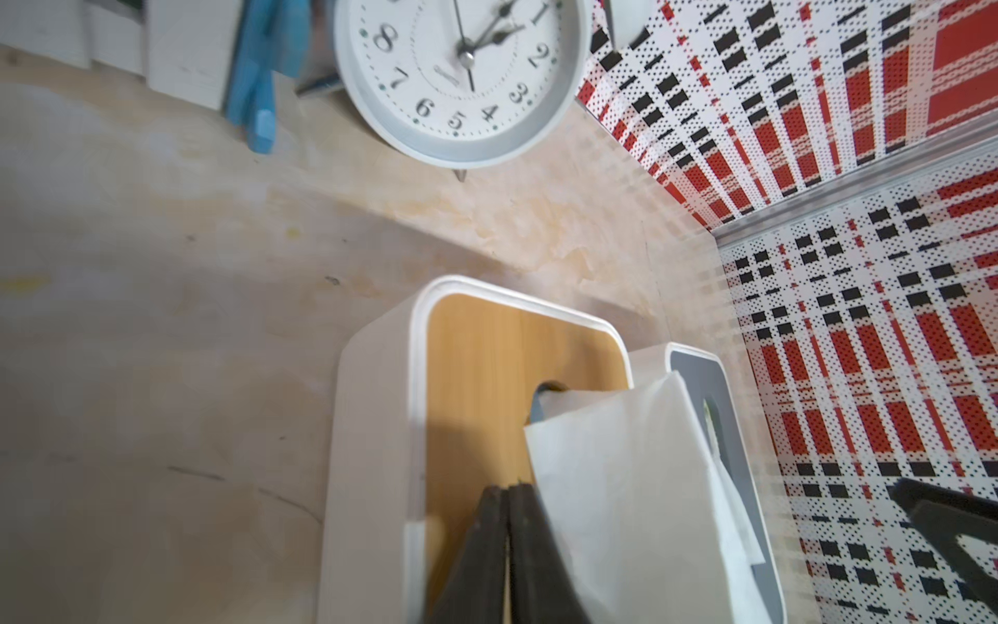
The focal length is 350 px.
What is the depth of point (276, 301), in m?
0.130
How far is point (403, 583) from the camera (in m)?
0.080
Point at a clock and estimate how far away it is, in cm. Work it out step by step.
Position in the image: (462, 74)
Edge pixels: (343, 84), (578, 84)
Apparent size = 578 - 343 = 235 px
Real size ≈ 9.9 cm
Distance = focal length * real size / apparent size = 350 * 9.9 / 235 = 14.7 cm
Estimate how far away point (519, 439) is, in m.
0.111
